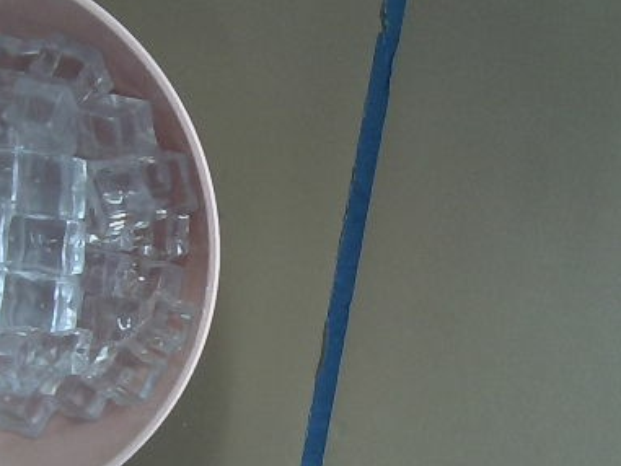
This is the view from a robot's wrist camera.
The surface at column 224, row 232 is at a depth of 35.2 cm.
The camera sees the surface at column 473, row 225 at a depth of 34.7 cm.
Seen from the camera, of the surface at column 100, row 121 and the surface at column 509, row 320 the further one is the surface at column 509, row 320.
